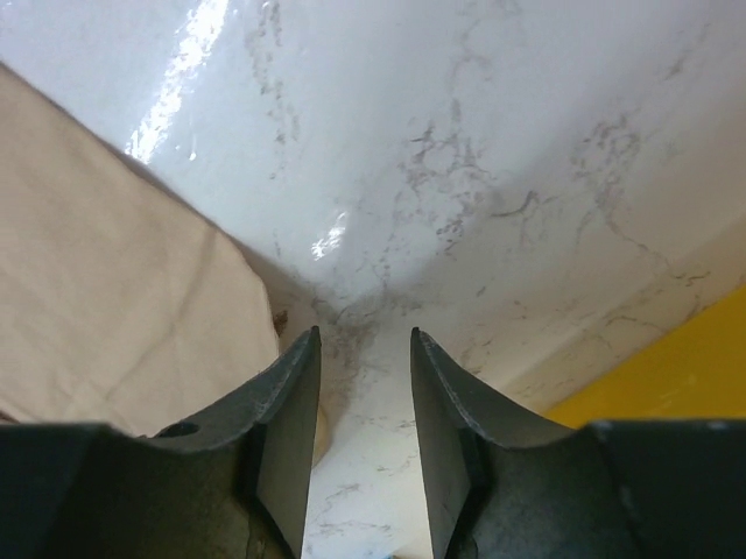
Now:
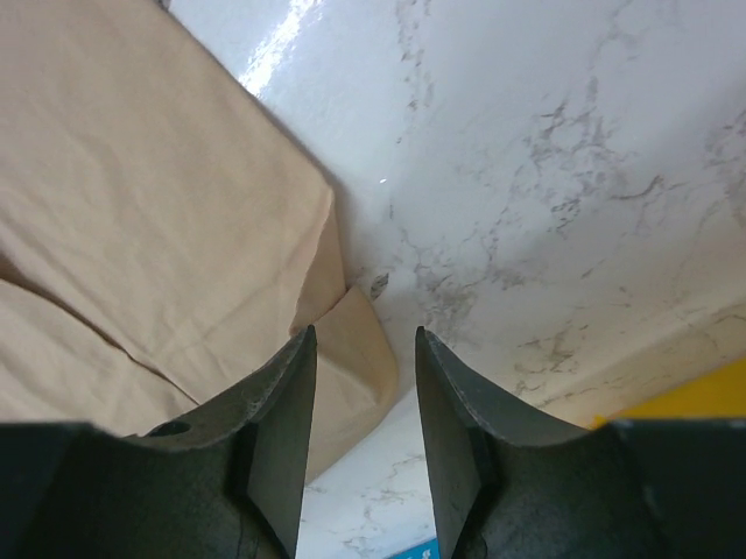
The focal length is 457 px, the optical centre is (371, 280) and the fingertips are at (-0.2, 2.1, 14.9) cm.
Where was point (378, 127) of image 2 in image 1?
[249, 164]
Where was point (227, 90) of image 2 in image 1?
[79, 140]
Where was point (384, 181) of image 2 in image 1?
[265, 218]
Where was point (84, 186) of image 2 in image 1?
out of view
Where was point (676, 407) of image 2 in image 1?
[587, 407]
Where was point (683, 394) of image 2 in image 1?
[589, 395]
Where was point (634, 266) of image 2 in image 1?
[524, 279]
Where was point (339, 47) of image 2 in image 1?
[193, 84]
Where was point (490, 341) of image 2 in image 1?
[399, 367]
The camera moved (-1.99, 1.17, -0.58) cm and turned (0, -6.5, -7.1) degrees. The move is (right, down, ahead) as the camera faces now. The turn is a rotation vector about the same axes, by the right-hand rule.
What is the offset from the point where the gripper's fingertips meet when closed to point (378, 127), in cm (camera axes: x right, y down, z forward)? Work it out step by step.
Same point in image 1: (249, 164)
Lens distortion: small
With the camera's turn undone = (249, 164) rotated by (0, 6.5, 7.1) degrees = (318, 156)
Disparity in x = 318 − 378 = -60 px
Pixels from centre = 318 − 371 = -53 px
Depth = (focal length × move right − pixels from centre × move ahead) / disparity = (457 × (-1.99) − (-53) × (-0.58)) / (-60) = (-909.43 − 30.74) / (-60) = -940.17 / (-60) = 15.7 cm
Right of the camera = (x − centre x) × depth / focal length = (378 − 371) × 15.7 / 457 = 0.2 cm
Down from the camera = (y − centre y) × depth / focal length = (127 − 280) × 15.7 / 457 = -5.3 cm
Offset = (right, down, depth) − fingertips = (0.2, -5.3, 15.7) − (-0.2, 2.1, 14.9) = (0.4, -7.4, 0.8) cm
Would the fingertips close on that exact spot? no
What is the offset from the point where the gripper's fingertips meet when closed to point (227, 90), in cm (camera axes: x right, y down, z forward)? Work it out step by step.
Same point in image 1: (79, 140)
Lens distortion: small
With the camera's turn undone = (79, 140) rotated by (0, 6.5, 7.1) degrees = (165, 119)
Disparity in x = 165 − 227 = -62 px
Pixels from centre = 165 − 371 = -206 px
Depth = (focal length × move right − pixels from centre × move ahead) / disparity = (457 × (-1.99) − (-206) × (-0.58)) / (-62) = (-909.43 − 119.48) / (-62) = -1028.91 / (-62) = 16.6 cm
Right of the camera = (x − centre x) × depth / focal length = (227 − 371) × 16.6 / 457 = -5.2 cm
Down from the camera = (y − centre y) × depth / focal length = (90 − 280) × 16.6 / 457 = -6.9 cm
Offset = (right, down, depth) − fingertips = (-5.2, -6.9, 16.6) − (-0.2, 2.1, 14.9) = (-5.0, -9.0, 1.7) cm
Would the fingertips close on that exact spot? no
